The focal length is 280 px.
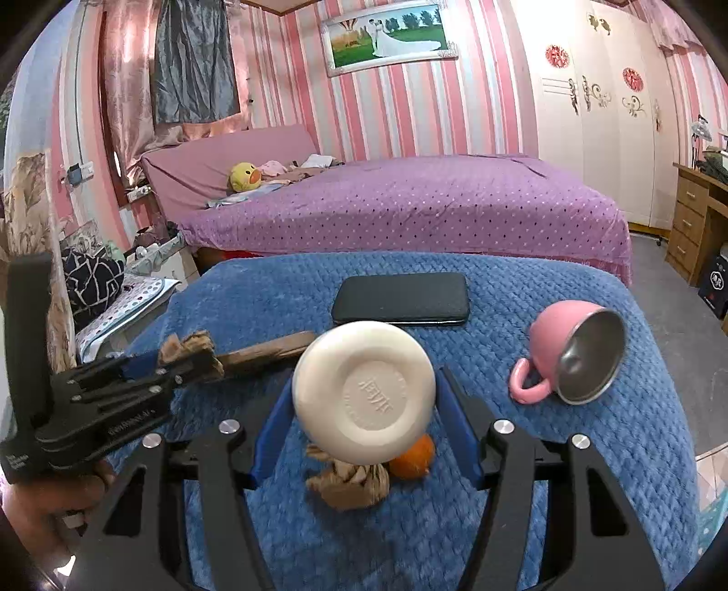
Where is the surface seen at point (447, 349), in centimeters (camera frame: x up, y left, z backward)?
(-4.7, -7.7, -25.2)

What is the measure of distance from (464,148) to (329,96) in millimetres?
1502

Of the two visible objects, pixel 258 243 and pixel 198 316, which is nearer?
pixel 198 316

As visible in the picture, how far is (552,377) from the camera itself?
16.4cm

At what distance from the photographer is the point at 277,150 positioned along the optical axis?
220.3 centimetres

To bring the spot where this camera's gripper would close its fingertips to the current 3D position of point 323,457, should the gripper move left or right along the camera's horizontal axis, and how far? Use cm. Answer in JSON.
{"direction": "left", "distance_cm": 2.6}

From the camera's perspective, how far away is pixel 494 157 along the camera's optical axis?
6.002 ft

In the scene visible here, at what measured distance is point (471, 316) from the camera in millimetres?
288

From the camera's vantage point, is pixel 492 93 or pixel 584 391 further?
pixel 492 93

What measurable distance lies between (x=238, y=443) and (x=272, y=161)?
8.032 feet

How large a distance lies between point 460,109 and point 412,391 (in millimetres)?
2831

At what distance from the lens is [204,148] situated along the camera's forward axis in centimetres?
151.7

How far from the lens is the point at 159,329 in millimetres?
365

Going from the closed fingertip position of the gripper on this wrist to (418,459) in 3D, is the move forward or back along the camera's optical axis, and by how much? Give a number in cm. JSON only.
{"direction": "forward", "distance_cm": 2.3}

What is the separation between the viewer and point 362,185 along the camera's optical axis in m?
1.173

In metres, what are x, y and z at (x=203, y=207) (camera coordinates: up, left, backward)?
(0.596, 1.050, -1.538)

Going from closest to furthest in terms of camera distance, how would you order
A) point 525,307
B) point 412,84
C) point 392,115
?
point 525,307, point 412,84, point 392,115

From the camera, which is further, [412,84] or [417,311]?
[412,84]

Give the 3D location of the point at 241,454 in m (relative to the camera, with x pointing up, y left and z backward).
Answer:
(-0.043, 0.034, -0.063)

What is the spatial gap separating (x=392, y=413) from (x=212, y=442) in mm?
68

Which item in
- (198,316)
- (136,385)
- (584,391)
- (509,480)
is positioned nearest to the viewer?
(509,480)

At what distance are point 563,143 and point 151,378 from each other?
7.980ft

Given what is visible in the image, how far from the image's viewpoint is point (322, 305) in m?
0.349

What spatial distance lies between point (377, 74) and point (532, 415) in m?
3.010

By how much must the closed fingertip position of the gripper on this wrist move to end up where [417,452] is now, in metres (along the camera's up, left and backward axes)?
(-0.059, -0.032, -0.026)

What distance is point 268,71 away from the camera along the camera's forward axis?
1998mm

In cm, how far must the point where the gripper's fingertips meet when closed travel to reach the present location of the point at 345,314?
18.5
